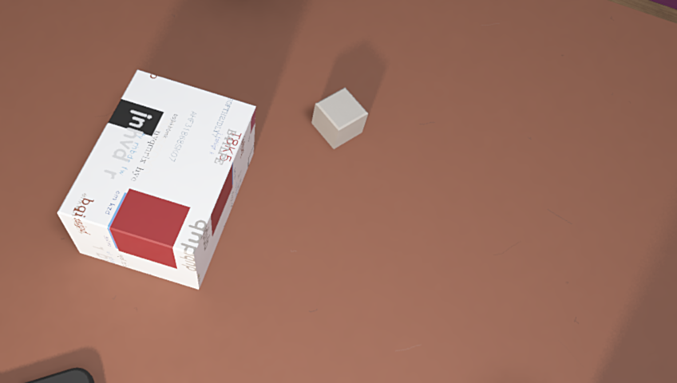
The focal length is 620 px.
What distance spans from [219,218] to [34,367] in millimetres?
133

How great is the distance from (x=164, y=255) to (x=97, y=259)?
0.064 m

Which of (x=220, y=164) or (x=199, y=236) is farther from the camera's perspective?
(x=220, y=164)

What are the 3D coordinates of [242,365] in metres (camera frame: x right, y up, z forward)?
(-0.057, -0.104, 0.371)

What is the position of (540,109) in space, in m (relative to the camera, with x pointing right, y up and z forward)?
(0.161, 0.065, 0.497)

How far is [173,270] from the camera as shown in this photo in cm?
36.9

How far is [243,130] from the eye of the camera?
378 millimetres

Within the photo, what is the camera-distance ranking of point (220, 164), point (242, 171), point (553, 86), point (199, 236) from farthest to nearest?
1. point (553, 86)
2. point (242, 171)
3. point (220, 164)
4. point (199, 236)

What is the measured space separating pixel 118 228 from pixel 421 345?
0.196m

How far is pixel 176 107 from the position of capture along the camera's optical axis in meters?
0.379

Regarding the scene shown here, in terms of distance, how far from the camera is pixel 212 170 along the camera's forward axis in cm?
36.2

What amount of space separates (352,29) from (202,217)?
0.234 m

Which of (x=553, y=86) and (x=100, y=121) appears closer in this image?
(x=100, y=121)

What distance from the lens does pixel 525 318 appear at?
16.19 inches

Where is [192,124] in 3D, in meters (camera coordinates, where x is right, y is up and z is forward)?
(-0.088, 0.041, 0.375)

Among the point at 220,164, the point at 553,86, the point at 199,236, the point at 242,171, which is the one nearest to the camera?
the point at 199,236

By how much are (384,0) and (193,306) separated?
0.302 meters

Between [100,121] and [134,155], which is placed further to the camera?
[100,121]

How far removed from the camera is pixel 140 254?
1.182 ft

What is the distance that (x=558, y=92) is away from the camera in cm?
50.8

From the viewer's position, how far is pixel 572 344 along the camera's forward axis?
408 millimetres

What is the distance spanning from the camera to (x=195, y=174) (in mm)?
359

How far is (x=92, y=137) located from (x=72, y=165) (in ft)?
0.080
